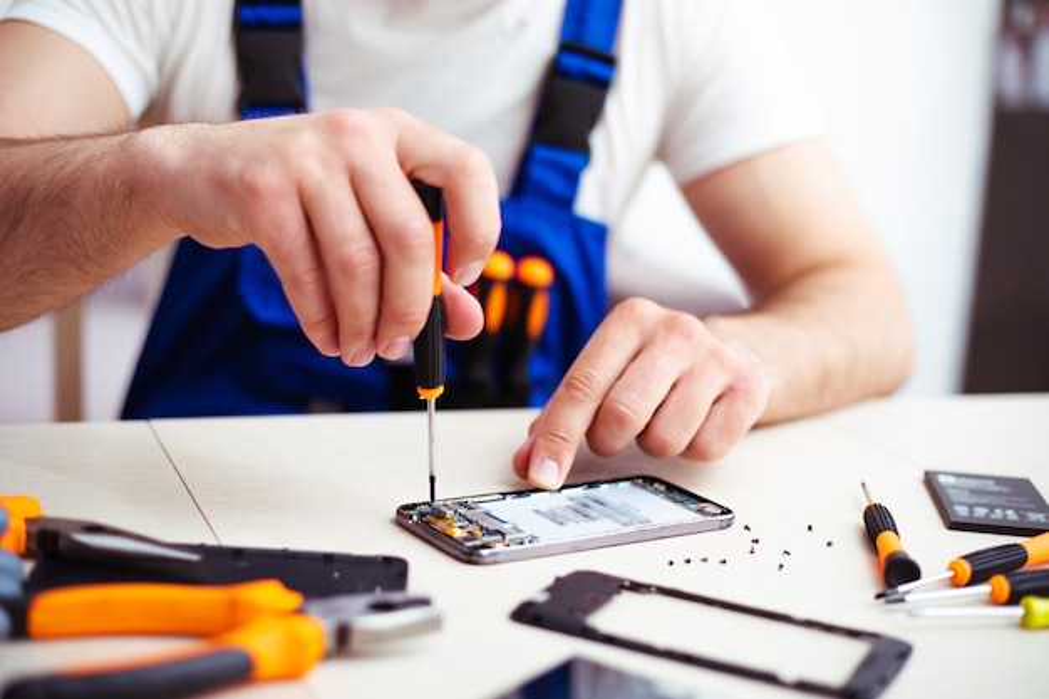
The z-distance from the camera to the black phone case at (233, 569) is 598 mm.
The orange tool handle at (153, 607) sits 554 mm from the camera.
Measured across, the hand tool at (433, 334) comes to 11 mm.
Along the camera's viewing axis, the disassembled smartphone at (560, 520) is 681 mm out.
